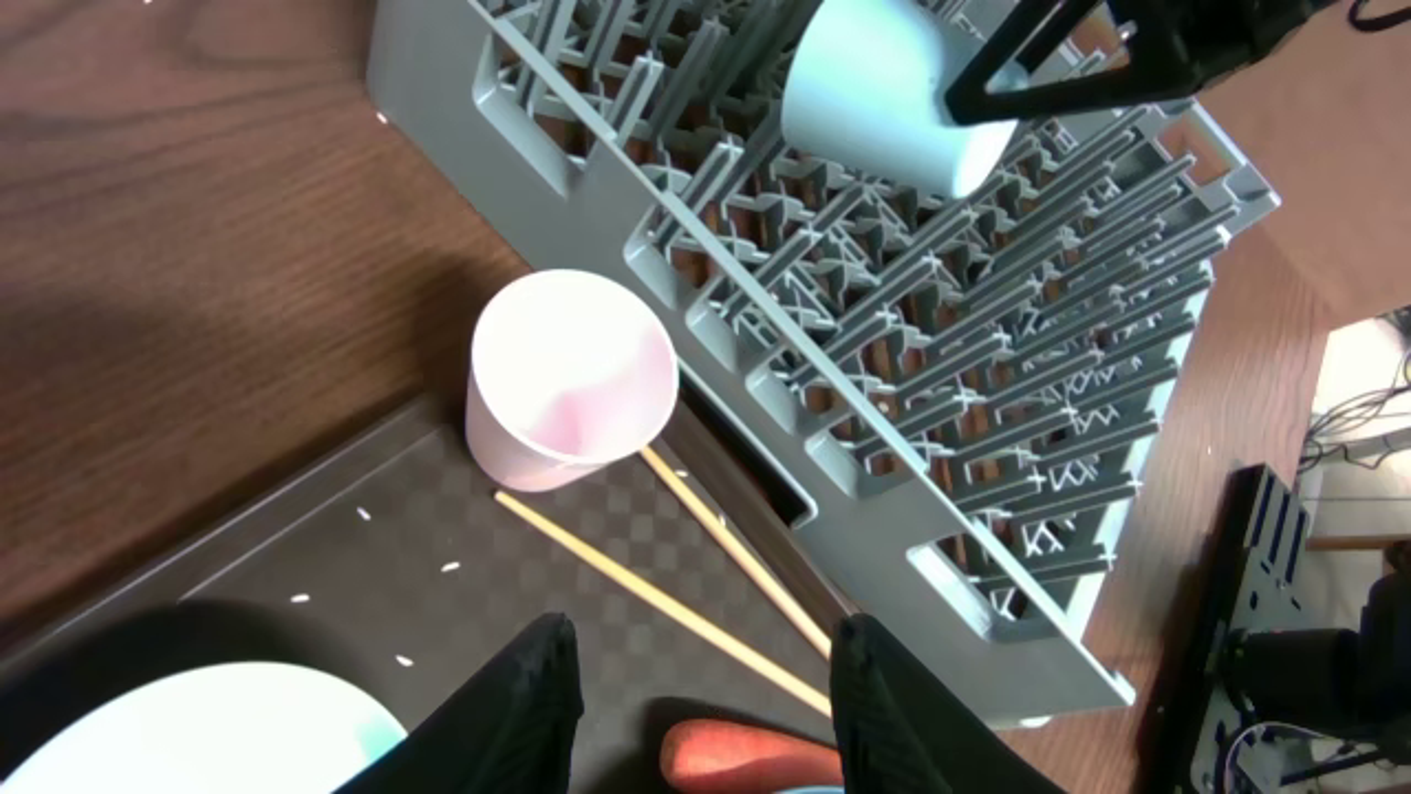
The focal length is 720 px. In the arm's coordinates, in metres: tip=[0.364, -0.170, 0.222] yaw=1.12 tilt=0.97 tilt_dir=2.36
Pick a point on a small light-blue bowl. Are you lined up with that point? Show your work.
Small light-blue bowl: pixel (201, 717)
Where the gripper would land if it went straight down: (458, 701)
Offset right in the picture ≈ -0.079 m
Offset up in the picture ≈ -0.008 m
Picture right, in the arm's axes = (cos(yaw), sin(yaw)) = (cos(1.12), sin(1.12)) = (0.436, 0.900)
Picture up, in the arm's axes = (-sin(yaw), cos(yaw)) = (-0.900, 0.436)
Move = offset right · picture right + offset up · picture up = -0.079 · (0.436, 0.900) + (-0.008) · (-0.900, 0.436) = (-0.027, -0.075) m
Target = tip + move = (0.364, -0.170) + (-0.027, -0.075) = (0.337, -0.245) m
Distance to move = √((-0.027)² + (-0.075)²) = 0.080 m
Lined up (within 0.02 m)? 0.080 ≥ 0.02, so no
